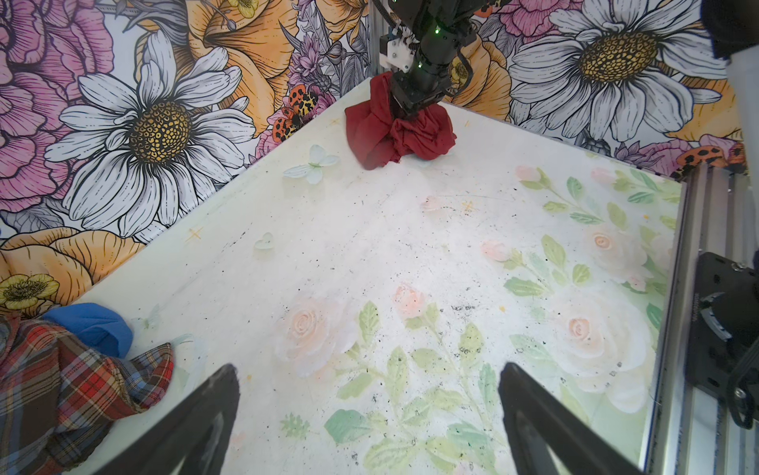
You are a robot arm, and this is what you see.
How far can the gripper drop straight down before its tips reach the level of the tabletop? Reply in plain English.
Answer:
I'd estimate 10.4 inches.
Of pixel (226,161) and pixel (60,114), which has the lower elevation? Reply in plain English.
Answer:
Pixel (226,161) is lower.
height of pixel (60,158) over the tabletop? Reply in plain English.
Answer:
Its height is 6.3 inches.
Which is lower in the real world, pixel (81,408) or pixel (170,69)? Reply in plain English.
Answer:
Pixel (81,408) is lower.
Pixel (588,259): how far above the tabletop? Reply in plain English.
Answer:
Its height is 0.0 inches.
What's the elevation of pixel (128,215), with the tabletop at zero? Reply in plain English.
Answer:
It's 1.8 inches up.
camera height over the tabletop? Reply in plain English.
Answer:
The camera is at 14.6 inches.
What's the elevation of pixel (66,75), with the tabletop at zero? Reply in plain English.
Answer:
It's 9.2 inches up.
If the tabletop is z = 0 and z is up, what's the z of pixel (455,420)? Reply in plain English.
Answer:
Its height is 0.0 inches.
